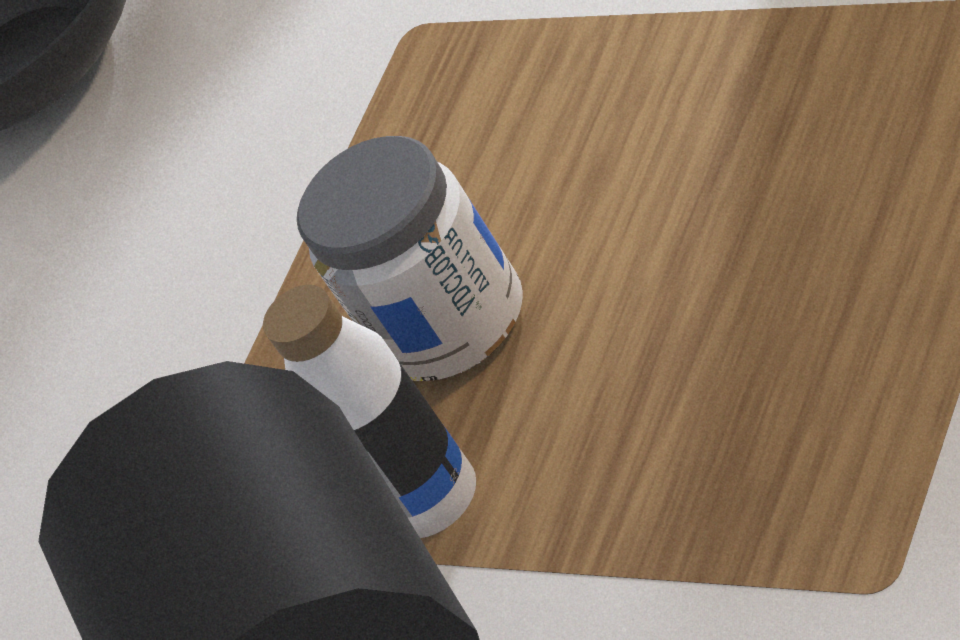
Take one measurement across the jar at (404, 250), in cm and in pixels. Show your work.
Physical span ≈ 11.1 cm
Edge pixels: (338, 155), (481, 360)
Span in the image = √((481 - 338)² + (360 - 155)²) = 250 px
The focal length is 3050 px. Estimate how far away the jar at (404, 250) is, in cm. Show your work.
Distance = focal length × physical span / span in the image = 3050 × 11.1 / 250 = 135.4 cm
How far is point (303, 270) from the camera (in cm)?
145.8
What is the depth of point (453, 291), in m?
1.33
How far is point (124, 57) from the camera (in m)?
1.63
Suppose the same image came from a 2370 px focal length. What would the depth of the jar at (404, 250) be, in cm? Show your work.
Distance = focal length × physical span / span in the image = 2370 × 11.1 / 250 = 105.2 cm
